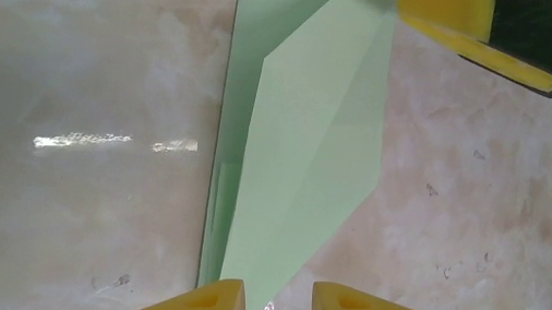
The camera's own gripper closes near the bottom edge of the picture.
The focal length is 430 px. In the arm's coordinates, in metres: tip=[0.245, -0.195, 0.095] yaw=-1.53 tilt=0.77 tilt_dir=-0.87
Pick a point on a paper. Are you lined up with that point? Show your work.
Paper: at (297, 163)
Going straight down, the gripper lands at: (145, 233)
Offset right in the picture ≈ 0.070 m
Offset up in the picture ≈ 0.024 m
Picture right, in the arm's axes = (cos(yaw), sin(yaw)) = (cos(-1.53), sin(-1.53)) = (0.041, -0.999)
Picture up, in the arm's axes = (-sin(yaw), cos(yaw)) = (0.999, 0.041)
Move = offset right * picture right + offset up * picture up = 0.070 * (0.041, -0.999) + 0.024 * (0.999, 0.041) = (0.027, -0.069) m
Goal = tip + move = (0.245, -0.195) + (0.027, -0.069) = (0.272, -0.264) m
Distance to move = sqrt(0.027^2 + (-0.069)^2) = 0.074 m
Lined up (within 0.02 m)? 0.074 >= 0.02, so no
